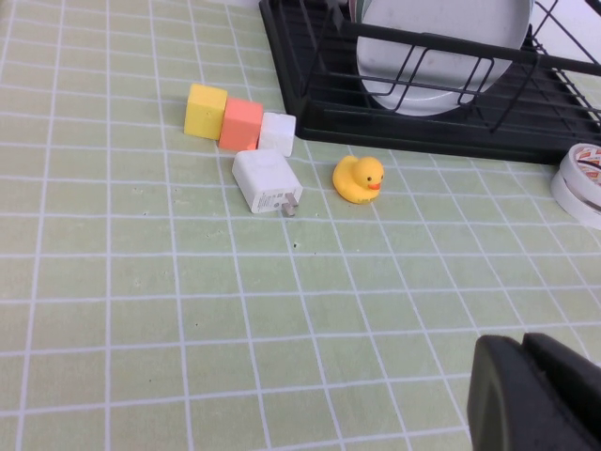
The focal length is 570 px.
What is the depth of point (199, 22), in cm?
68.9
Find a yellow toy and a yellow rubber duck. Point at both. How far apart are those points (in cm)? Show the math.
Yellow toy: at (205, 108), depth ≈ 52.4 cm
Yellow rubber duck: at (358, 178), depth ≈ 52.3 cm
Difference across the image ≈ 15.5 cm
Depth difference = 52.4 - 52.3 = 0.1 cm
Total distance = sqrt(difference across the image^2 + depth difference^2) = sqrt(15.5^2 + 0.1^2) = 15.5 cm
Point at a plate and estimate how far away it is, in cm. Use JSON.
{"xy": [495, 23], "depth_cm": 63.9}
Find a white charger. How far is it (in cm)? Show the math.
Pixel: (268, 182)
Edge pixels: (252, 150), (282, 210)
Apparent span = sqrt((282 - 252)^2 + (210 - 150)^2) = 67 px
Physical span ≈ 6.0 cm
Distance from the camera = focal length * physical span / apparent span = 570 * 6.0 / 67 = 51.0 cm
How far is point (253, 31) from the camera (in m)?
0.707
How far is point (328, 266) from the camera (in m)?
0.474
